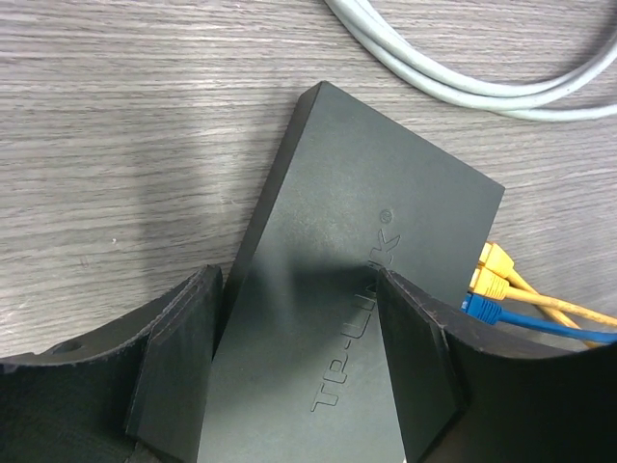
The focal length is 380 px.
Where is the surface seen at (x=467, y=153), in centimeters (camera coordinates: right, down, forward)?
(8.0, -4.1, 19.2)

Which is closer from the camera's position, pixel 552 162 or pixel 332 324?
pixel 332 324

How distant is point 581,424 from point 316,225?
0.10m

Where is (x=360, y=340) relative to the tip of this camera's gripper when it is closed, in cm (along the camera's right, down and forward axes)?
(2.4, 2.5, 0.4)

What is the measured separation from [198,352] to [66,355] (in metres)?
0.05

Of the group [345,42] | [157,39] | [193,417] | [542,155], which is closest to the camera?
[193,417]

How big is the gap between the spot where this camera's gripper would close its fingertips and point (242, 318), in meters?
0.03

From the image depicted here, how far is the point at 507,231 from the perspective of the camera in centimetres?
20.8

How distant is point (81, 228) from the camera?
0.441ft

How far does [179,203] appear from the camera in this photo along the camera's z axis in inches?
5.73

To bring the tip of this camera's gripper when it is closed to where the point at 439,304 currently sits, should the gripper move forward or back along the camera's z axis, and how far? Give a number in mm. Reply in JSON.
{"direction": "back", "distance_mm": 44}

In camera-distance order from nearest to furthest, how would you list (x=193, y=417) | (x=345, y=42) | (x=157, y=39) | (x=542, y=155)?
(x=193, y=417) < (x=157, y=39) < (x=345, y=42) < (x=542, y=155)

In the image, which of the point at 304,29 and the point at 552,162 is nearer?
the point at 304,29

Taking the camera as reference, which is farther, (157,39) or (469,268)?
(469,268)

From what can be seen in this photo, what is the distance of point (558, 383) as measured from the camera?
0.05m

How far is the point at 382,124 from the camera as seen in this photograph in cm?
14.2

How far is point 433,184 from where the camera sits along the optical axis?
6.00 inches

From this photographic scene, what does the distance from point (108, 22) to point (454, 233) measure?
15.3 centimetres

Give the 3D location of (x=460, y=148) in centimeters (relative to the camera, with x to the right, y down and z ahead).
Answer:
(7.6, -4.3, 19.1)

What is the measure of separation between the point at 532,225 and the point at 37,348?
0.798 feet

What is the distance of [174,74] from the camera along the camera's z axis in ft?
0.46

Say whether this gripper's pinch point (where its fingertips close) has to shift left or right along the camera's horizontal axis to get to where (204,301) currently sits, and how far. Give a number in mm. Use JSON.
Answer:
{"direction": "left", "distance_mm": 30}

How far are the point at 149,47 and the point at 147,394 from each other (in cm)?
11.9

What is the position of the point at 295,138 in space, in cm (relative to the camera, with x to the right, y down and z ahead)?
(-0.5, -3.5, 13.8)

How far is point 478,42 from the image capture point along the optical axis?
18.8 cm

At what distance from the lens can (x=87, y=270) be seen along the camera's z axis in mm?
137

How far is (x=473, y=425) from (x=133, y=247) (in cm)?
12.4
